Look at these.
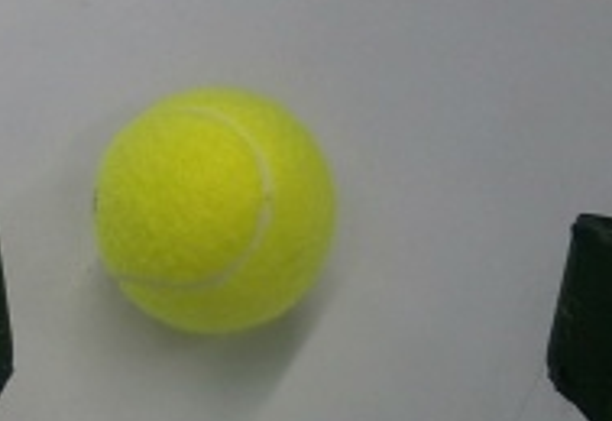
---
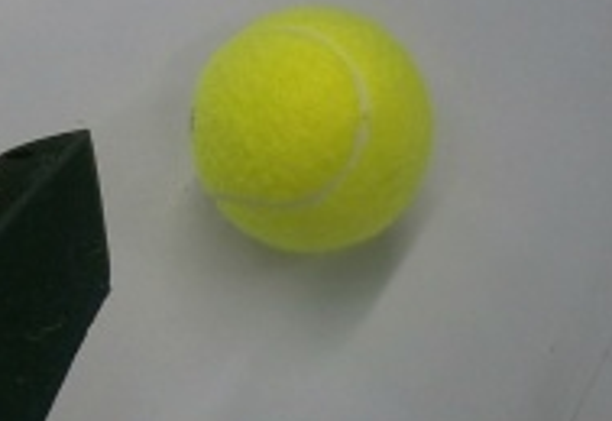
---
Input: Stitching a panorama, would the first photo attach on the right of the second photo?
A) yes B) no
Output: A) yes
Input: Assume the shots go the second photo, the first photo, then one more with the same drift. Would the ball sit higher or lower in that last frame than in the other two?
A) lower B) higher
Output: A) lower
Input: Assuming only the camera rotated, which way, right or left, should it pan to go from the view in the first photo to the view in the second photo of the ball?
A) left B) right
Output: A) left
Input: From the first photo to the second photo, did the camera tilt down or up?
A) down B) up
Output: A) down
